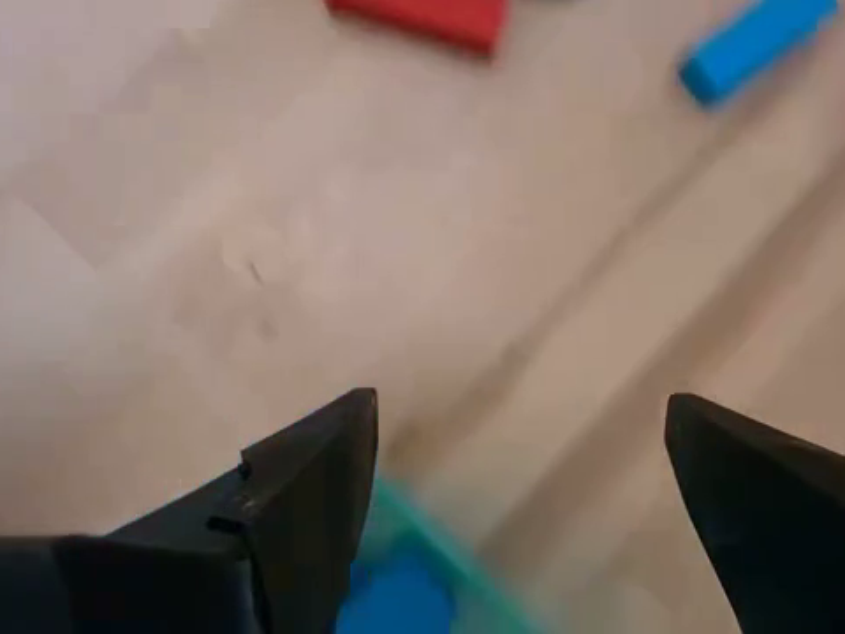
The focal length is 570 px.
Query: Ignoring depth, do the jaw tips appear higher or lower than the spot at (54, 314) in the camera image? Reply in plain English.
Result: In the camera image, the jaw tips appear lower than the spot at (54, 314).
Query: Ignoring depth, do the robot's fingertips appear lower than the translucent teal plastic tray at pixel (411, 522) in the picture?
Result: No.
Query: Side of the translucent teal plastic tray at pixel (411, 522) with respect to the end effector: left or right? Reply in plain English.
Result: The translucent teal plastic tray is positioned to the gripper's left.
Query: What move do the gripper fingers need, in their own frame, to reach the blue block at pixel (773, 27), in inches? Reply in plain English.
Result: For the jaws to reach the blue block at pixel (773, 27), they need to travel 5.0 in to the right, 3.7 in up and 7.4 in forward.
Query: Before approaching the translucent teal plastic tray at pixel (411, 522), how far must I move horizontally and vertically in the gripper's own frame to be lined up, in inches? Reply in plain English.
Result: In the gripper's own frame, pointing the fingers straight at the translucent teal plastic tray at pixel (411, 522) calls for a shift of 1.3 in to the left and 4.0 in down.
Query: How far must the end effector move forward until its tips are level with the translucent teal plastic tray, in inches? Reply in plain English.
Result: Projected onto the approach axis, the distance from the fingertips to the translucent teal plastic tray comes to 3.8 in.
